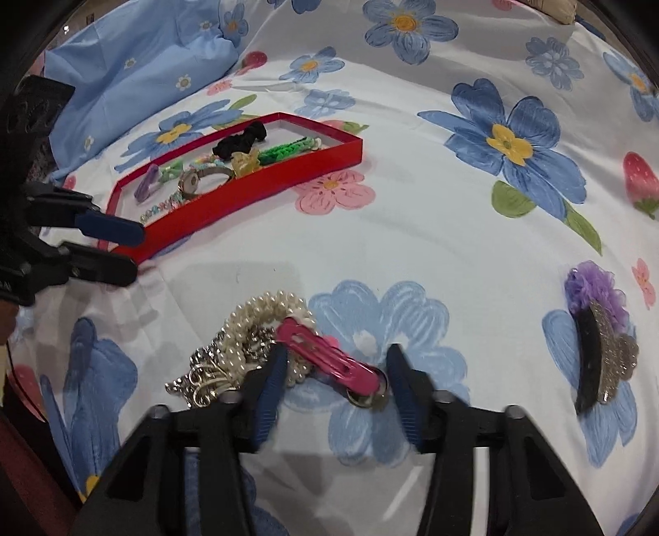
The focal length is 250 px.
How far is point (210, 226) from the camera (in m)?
0.199
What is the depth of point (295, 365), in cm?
12.7
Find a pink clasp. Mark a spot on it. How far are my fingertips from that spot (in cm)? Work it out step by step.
Where the fingertips would meet: pixel (336, 352), depth ≈ 12.9 cm
Pink clasp: pixel (353, 374), depth ≈ 11.9 cm
Ahead = object depth − fingertip depth = 11.9 − 12.9 = -1.0 cm
Right of the fingertips ≈ 0.8 cm
Down from the fingertips ≈ 0.9 cm
Straight-line distance = √(ahead² + right² + down²) = √((-1.0)² + 0.8² + 0.9²) = 1.6 cm
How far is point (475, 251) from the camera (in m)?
0.178
